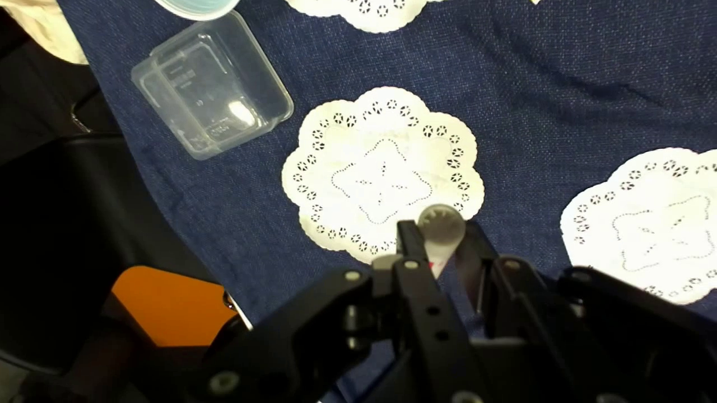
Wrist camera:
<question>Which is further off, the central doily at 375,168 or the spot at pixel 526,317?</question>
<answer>The central doily at 375,168</answer>
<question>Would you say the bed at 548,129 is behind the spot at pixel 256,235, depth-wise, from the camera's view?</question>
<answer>No</answer>
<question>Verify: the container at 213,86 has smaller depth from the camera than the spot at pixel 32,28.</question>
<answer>Yes</answer>
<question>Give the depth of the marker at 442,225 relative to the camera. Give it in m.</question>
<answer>0.161m</answer>
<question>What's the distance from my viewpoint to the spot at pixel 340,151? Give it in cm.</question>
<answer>49.3cm</answer>
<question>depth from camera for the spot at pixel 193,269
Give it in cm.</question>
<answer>100.9cm</answer>
